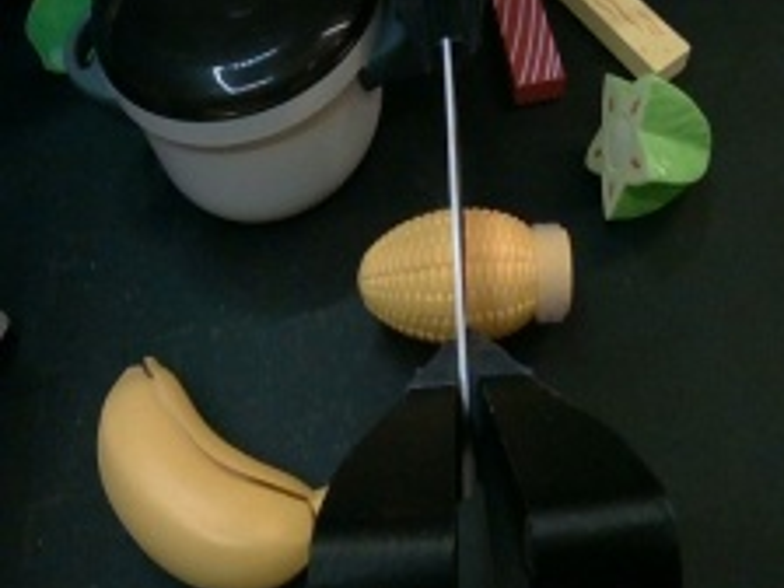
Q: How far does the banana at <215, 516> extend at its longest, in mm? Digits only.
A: 68
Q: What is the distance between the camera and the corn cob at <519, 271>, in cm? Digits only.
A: 18.6
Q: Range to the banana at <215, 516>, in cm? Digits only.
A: 15.4
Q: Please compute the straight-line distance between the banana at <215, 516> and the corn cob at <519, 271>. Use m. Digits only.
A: 0.109
